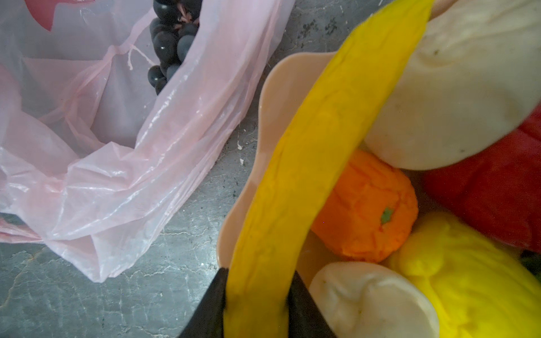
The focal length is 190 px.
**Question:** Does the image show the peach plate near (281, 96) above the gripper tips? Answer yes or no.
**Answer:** Yes.

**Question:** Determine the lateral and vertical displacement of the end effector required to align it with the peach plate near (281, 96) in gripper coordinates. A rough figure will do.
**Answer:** Move 1 cm to the right and 7 cm up.

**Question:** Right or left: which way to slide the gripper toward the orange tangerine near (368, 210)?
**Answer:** Pretty sure it's right.

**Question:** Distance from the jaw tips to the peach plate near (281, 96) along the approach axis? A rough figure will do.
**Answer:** It's 5 cm.

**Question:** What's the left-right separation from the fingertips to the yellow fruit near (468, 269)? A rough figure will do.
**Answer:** Something like 11 cm to the right.

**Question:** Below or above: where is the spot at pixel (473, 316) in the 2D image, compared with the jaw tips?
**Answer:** The spot at pixel (473, 316) appears below the jaw tips in the 2D image.

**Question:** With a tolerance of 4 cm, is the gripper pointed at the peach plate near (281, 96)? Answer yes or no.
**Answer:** No

